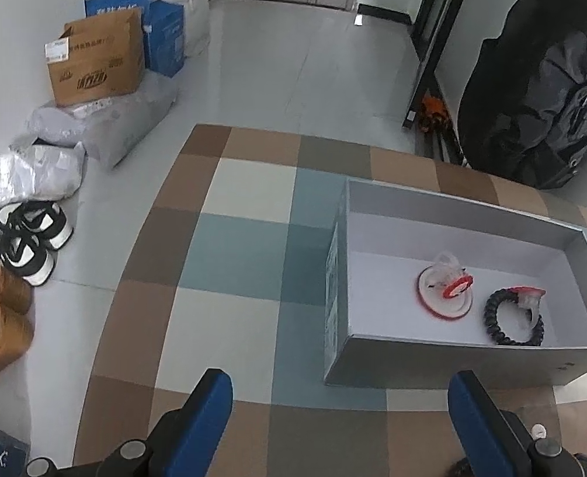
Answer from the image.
What is the distance between the camera and point (227, 387)? About 4.1 inches.
What is the distance between the camera and point (500, 310)? About 8.6 inches.
distance from camera to point (435, 269)? About 9.1 inches.
camera to point (410, 8) distance pls About 75.6 inches.
Point (223, 63) vs point (555, 371), which is nearer the lens? Point (555, 371).
Judging from the image, how far is point (500, 310) from point (410, 8)? About 94.2 inches.
How far is point (433, 275) from me, looking through this camera? About 9.1 inches.
